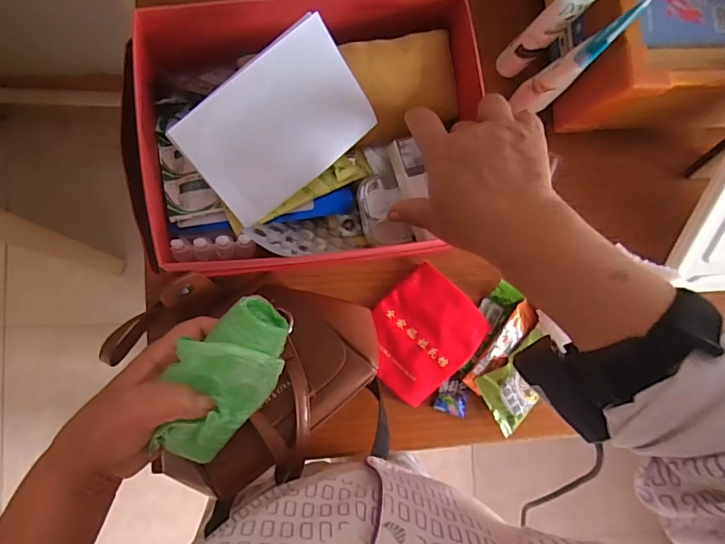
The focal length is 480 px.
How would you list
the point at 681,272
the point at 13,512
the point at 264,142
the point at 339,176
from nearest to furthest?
the point at 13,512 < the point at 264,142 < the point at 339,176 < the point at 681,272

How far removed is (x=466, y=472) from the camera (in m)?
1.279

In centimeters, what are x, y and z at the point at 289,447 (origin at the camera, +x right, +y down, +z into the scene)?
(-6.0, 13.9, 36.8)

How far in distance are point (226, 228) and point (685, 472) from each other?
35.4cm

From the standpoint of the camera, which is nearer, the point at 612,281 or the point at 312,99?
the point at 612,281

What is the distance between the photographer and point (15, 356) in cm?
105.9

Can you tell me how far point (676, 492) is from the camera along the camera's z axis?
293 mm

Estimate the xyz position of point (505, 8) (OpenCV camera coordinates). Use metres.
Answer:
(0.162, -0.308, 0.594)

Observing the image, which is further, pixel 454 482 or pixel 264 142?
pixel 454 482

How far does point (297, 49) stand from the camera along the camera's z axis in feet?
1.232

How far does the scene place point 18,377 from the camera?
41.78 inches

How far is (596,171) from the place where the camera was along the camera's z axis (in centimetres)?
59.0

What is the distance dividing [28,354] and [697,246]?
1306mm

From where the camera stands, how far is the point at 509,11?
0.595 metres

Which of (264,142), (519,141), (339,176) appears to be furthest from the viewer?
(339,176)

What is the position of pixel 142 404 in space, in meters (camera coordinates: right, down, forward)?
(-0.133, 0.080, 0.268)

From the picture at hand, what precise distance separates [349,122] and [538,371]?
0.245 m

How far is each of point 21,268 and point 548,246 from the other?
3.988ft

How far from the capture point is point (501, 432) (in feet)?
1.608

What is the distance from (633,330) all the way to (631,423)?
0.053m

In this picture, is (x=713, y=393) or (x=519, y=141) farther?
(x=519, y=141)

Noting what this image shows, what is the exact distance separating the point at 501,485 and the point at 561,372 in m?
1.057

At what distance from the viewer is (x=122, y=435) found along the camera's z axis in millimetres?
272
